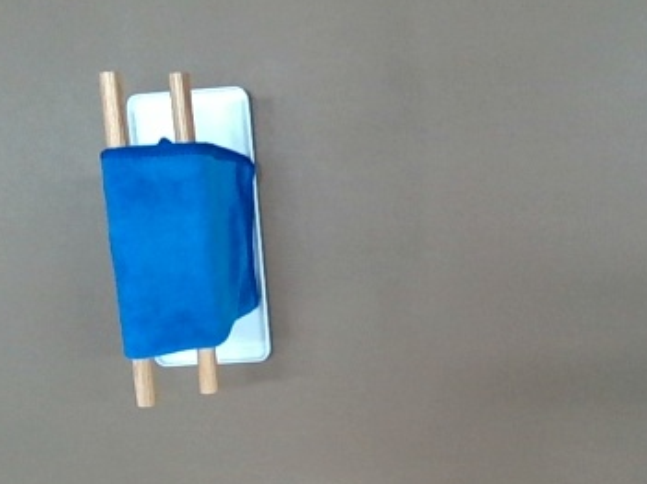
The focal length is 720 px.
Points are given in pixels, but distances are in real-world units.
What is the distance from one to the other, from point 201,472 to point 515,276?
340mm

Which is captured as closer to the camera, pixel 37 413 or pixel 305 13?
pixel 305 13

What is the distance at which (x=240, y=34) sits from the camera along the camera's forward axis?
0.64 meters

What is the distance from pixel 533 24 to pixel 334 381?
35.3 cm

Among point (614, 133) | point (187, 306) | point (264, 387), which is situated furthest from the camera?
point (264, 387)

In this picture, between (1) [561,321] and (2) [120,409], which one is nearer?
(1) [561,321]

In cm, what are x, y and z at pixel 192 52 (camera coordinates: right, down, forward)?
(-11.2, -16.2, 64.0)

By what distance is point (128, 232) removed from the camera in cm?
51.7

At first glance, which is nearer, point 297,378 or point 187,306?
point 187,306

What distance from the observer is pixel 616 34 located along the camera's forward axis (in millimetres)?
601

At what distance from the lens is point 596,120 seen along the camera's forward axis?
606 millimetres

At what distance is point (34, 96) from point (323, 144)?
259mm

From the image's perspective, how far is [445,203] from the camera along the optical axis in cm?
62.3

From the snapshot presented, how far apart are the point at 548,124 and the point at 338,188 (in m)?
0.19

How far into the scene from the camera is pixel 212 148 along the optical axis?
21.81 inches

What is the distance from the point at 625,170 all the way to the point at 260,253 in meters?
0.32

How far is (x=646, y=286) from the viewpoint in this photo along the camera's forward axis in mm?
608

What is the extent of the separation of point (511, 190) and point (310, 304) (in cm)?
20.3

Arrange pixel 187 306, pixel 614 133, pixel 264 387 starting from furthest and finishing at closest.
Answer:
1. pixel 264 387
2. pixel 614 133
3. pixel 187 306

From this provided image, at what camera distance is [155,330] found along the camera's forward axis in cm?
52.4

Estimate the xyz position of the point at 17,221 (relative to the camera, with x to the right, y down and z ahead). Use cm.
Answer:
(-27.5, -1.7, 66.5)

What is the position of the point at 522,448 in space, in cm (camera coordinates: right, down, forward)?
(18.1, 18.7, 62.5)

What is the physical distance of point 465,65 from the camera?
2.020ft
